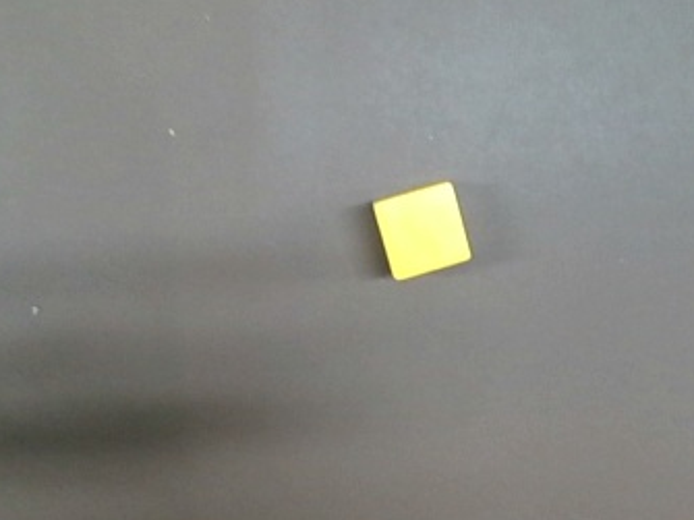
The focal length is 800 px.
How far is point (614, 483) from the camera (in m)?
0.58
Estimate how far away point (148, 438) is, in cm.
57.1
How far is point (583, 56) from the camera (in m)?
0.51
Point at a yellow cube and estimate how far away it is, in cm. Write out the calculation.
Position in the image: (421, 224)
Edges: (382, 242), (462, 220)
Size in the image = √((462 − 382)² + (242 − 220)²) = 83 px
Actual size ≈ 5.1 cm
Depth = focal length × actual size / size in the image = 800 × 5.1 / 83 = 49.2 cm
